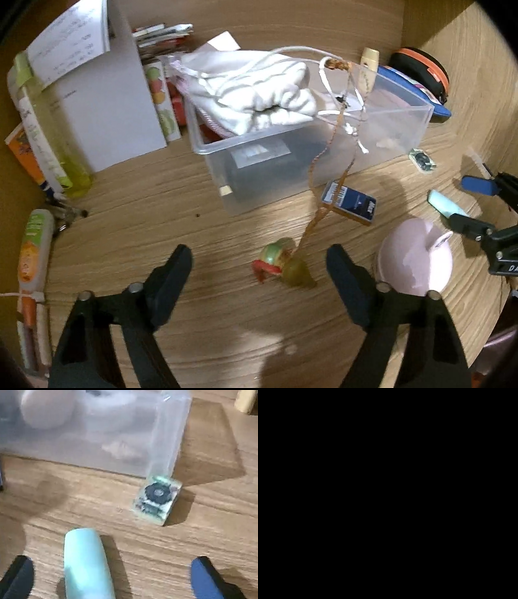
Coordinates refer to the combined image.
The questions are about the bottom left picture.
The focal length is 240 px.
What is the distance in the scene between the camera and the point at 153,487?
0.580 feet

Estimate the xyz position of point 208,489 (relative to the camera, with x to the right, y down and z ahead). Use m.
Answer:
(0.067, -0.004, 0.200)

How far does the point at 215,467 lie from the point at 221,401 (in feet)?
0.595

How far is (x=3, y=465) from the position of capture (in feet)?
0.647

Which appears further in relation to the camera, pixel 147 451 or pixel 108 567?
pixel 147 451

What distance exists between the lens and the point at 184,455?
23.1cm

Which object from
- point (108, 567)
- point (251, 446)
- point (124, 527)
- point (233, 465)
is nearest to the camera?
point (108, 567)

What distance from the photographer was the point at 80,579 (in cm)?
12.0

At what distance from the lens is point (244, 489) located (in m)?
0.206

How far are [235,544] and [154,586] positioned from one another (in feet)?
0.227

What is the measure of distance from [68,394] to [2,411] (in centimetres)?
6.2

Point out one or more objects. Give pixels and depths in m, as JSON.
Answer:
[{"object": "mint tube", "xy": [90, 592], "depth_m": 0.115}, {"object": "worktop", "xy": [233, 535], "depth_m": 0.168}]

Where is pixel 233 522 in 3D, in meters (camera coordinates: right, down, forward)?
(0.081, 0.021, 0.177)

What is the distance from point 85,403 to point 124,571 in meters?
0.110

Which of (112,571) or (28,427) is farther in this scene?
(28,427)

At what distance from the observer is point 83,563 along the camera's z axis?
12.7 centimetres

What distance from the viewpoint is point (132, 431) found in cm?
16.5

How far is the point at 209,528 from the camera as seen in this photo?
0.560 ft
